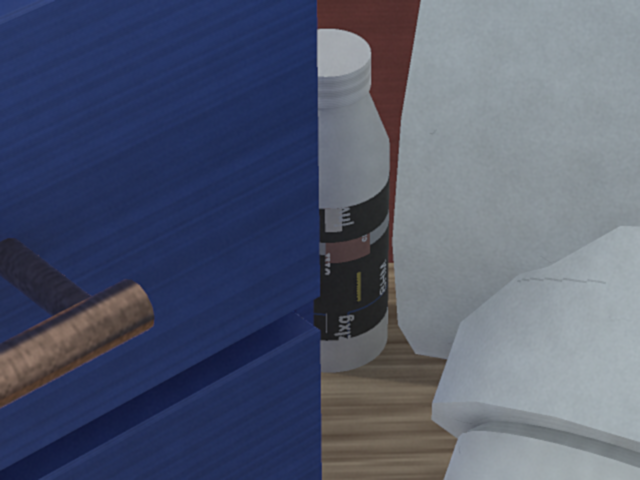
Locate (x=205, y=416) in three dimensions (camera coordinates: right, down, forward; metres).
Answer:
(-0.026, 0.040, 0.596)

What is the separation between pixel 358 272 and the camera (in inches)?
36.73

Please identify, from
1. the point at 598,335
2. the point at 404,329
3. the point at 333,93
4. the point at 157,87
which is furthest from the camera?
the point at 333,93

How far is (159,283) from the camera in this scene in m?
0.564

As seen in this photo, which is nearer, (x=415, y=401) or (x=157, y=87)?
(x=157, y=87)

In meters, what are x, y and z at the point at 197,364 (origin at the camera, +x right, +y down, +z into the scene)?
(-0.028, 0.028, 0.599)

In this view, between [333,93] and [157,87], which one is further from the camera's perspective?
[333,93]

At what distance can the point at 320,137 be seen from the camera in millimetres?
901

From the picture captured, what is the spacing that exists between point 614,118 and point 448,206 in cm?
3.3

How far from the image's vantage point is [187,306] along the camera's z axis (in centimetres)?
57.4

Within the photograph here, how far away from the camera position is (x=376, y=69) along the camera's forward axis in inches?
52.29

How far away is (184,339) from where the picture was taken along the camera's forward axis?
1.897ft

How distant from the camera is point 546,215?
0.450 meters

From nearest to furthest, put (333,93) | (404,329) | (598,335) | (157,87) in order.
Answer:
(598,335) < (404,329) < (157,87) < (333,93)

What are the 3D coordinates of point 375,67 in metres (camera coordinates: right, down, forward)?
(0.028, -0.087, 1.327)

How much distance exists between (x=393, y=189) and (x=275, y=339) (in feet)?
2.529

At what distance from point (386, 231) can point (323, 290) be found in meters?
0.031

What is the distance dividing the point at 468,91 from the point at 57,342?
10.1cm

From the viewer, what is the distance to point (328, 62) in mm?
894

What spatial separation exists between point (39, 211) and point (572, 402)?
13.7 cm

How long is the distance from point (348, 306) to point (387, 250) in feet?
0.081

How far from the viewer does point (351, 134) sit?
0.902 m

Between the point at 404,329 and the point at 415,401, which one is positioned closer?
the point at 404,329
